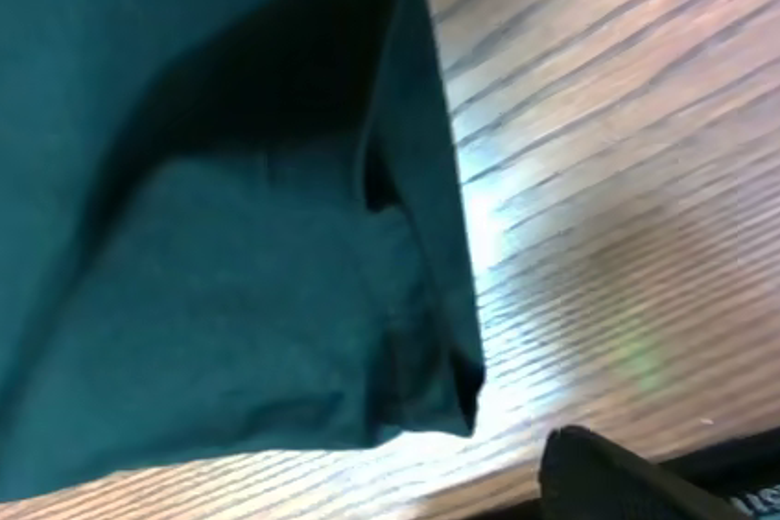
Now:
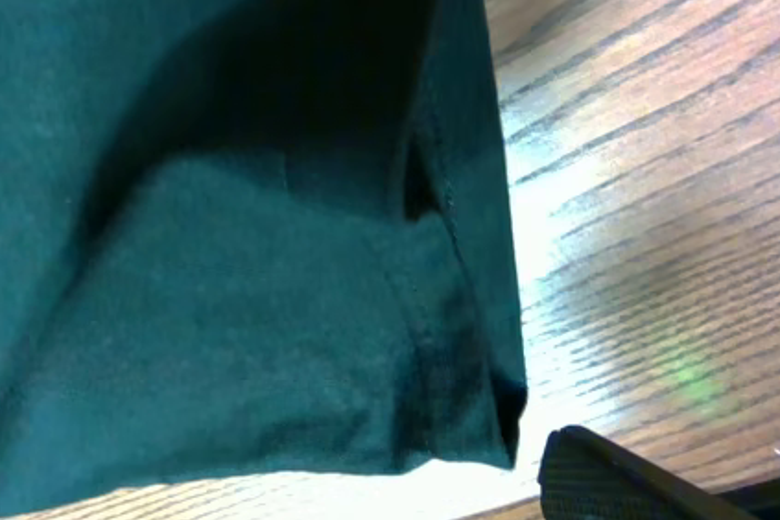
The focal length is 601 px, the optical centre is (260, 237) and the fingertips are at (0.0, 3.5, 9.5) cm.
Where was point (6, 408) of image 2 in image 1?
[11, 398]
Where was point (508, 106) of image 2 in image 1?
[457, 114]
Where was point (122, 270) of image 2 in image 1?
[122, 264]
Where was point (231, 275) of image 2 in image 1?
[220, 267]
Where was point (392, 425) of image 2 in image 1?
[365, 402]
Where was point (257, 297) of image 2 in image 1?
[243, 287]
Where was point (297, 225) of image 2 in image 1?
[278, 220]
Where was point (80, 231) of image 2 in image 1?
[84, 230]
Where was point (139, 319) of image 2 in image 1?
[136, 311]
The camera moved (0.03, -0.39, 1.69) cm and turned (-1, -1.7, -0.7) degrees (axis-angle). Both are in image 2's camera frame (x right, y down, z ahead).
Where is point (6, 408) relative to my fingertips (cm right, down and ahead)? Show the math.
Same point in image 1: (11, 398)
Lens distortion: small
With the camera's turn undone = (11, 398) rotated by (1, 1.7, 0.7) degrees = (31, 382)
Shift in y = 382 - 408 = -26 px
Pixels from centre = 382 - 237 = 145 px
Depth = (focal length * move down - pixels from centre * move ahead) / shift = (601 * (-0.39) - 145 * 1.69) / (-26) = (-234.39 - 245.05) / (-26) = -479.44 / (-26) = 18.4 cm
Right of the camera = (x - centre x) * depth / focal length = (6 - 260) * 18.4 / 601 = -7.8 cm
Down from the camera = (y - centre y) * depth / focal length = (408 - 237) * 18.4 / 601 = 5.2 cm
From the fingertips = (right, down, depth) - fingertips = (-7.8, 5.2, 18.4) - (0.0, 3.5, 9.5) = (-7.8, 1.7, 8.9) cm
Would closing now pinch that exact spot? no
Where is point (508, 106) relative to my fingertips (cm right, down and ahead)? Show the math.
Same point in image 1: (457, 114)
Lens distortion: small
With the camera's turn undone = (457, 114) rotated by (1, 1.7, 0.7) degrees = (479, 104)
Shift in x = 479 - 508 = -29 px
Pixels from centre = 479 - 260 = 219 px
Depth = (focal length * move right - pixels from centre * move ahead) / shift = (601 * 0.03 - 219 * 1.69) / (-29) = (18.03 - 370.11) / (-29) = -352.08 / (-29) = 12.1 cm
Right of the camera = (x - centre x) * depth / focal length = (508 - 260) * 12.1 / 601 = 5.0 cm
Down from the camera = (y - centre y) * depth / focal length = (106 - 237) * 12.1 / 601 = -2.6 cm
From the fingertips = (right, down, depth) - fingertips = (5.0, -2.6, 12.1) - (0.0, 3.5, 9.5) = (5.0, -6.1, 2.6) cm
Would closing now pinch that exact spot? no
